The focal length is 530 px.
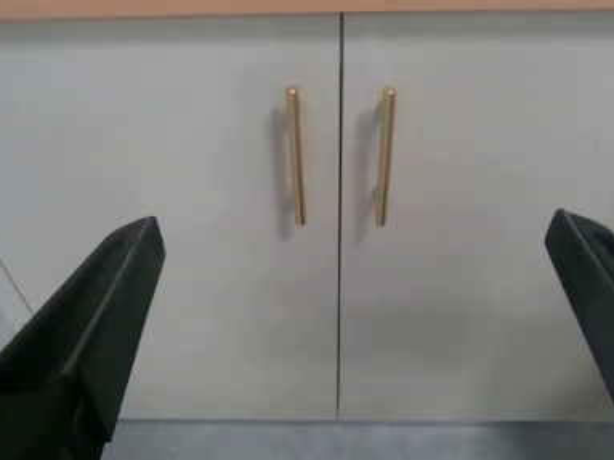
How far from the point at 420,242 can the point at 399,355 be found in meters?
0.206

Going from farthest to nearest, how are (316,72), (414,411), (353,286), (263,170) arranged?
1. (414,411)
2. (353,286)
3. (263,170)
4. (316,72)

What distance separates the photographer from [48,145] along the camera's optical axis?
1.554ft

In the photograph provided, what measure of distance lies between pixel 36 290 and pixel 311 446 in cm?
51.6

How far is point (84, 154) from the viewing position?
479 mm

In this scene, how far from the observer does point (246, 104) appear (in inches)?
17.29

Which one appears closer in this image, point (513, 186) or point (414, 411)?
point (513, 186)

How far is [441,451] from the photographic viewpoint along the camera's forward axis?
0.863 m

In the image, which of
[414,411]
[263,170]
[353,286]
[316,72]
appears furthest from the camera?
[414,411]

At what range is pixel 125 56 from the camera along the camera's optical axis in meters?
0.413

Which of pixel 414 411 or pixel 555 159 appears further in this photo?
pixel 414 411

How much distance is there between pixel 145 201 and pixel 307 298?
0.213m

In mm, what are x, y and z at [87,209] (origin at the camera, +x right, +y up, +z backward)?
(-220, 20, -523)

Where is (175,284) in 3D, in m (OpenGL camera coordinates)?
(-0.151, -0.063, -0.596)

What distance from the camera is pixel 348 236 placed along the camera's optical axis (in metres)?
0.537

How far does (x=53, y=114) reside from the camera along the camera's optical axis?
0.452 m

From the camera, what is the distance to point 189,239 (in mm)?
547

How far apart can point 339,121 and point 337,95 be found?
0.089ft

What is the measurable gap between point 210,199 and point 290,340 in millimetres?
242

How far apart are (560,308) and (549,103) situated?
290mm

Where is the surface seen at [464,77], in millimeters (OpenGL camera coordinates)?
(124, 121, -417)

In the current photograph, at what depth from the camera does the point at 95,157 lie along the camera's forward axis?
481 millimetres
